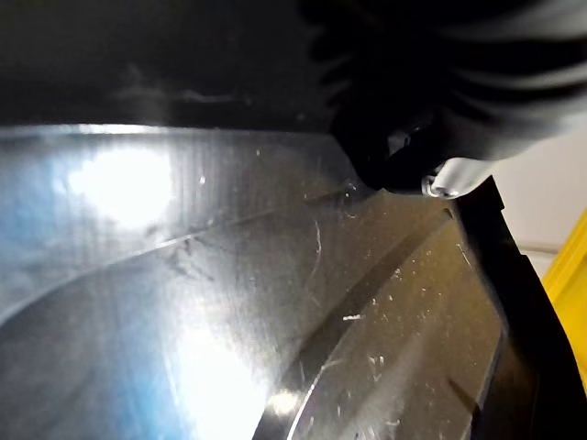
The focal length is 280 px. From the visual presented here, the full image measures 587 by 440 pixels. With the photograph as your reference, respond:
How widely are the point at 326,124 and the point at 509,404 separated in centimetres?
13.6

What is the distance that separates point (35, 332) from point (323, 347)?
5.7cm

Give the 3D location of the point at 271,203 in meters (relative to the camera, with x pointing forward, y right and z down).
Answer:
(0.061, -0.006, -0.005)

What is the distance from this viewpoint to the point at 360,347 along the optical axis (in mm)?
81

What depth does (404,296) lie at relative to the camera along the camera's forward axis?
105mm

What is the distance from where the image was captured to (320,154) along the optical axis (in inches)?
2.76

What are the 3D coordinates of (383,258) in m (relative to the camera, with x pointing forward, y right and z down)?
(0.096, 0.029, 0.011)

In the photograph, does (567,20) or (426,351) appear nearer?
(567,20)

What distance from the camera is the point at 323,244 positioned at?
7.7 centimetres

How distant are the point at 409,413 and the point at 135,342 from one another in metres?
0.083

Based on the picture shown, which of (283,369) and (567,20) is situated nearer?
(567,20)

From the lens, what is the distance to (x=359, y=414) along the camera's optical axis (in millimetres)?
73

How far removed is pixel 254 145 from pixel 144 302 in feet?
0.121

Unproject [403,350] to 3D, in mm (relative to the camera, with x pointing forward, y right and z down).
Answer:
(93, 35, 41)

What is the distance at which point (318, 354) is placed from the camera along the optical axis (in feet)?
0.234

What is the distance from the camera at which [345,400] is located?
71mm

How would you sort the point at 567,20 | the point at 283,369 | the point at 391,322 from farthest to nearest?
the point at 391,322 > the point at 283,369 > the point at 567,20

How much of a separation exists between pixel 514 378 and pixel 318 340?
4.61 inches

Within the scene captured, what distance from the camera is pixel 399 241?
10.1 centimetres

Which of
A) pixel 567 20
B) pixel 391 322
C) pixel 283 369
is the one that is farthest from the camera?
pixel 391 322

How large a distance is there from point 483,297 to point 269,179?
6.22 inches

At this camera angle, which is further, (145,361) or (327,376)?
(327,376)

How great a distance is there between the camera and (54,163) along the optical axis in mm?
37
